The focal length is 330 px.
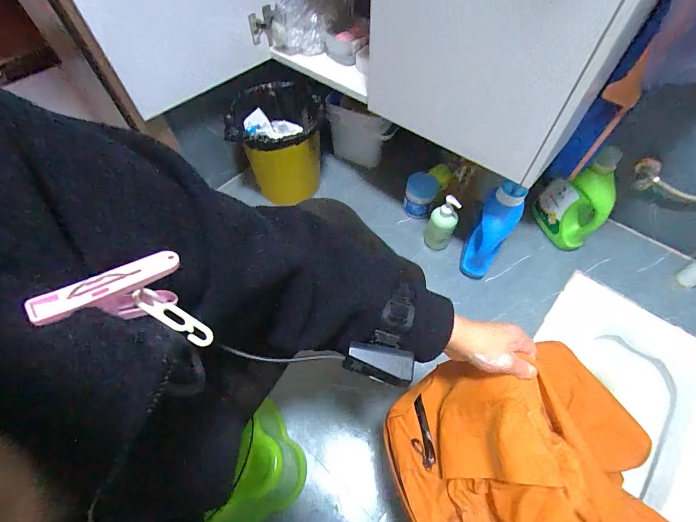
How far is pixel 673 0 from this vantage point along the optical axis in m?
0.49

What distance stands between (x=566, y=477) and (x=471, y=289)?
1.982ft

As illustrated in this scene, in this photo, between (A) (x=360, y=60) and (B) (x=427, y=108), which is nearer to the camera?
(A) (x=360, y=60)

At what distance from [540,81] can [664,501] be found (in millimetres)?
997

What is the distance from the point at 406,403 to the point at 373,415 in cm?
24.1

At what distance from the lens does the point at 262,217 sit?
0.35 meters

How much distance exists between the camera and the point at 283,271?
41.5 centimetres

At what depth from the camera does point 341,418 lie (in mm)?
720

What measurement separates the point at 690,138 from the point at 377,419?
89.6 cm

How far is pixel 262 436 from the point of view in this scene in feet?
1.66

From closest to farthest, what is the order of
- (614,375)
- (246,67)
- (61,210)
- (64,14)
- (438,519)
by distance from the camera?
(61,210)
(438,519)
(64,14)
(614,375)
(246,67)

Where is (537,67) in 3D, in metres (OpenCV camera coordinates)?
(0.490, -0.498, 0.864)

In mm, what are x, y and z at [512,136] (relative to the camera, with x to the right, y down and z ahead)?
(522, -395, 1064)

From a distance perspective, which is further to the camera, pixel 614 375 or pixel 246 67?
pixel 246 67

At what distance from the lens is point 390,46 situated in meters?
0.79

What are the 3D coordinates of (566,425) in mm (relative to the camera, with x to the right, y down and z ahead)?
(273, 206, 418)

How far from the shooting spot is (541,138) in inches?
41.41

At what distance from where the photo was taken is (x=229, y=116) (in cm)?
84.2

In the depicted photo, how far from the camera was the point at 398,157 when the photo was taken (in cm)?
108.2

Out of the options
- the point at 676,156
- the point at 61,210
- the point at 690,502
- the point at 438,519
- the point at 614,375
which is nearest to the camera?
the point at 61,210

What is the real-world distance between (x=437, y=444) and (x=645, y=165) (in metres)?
0.84

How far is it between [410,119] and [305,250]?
32.88 inches
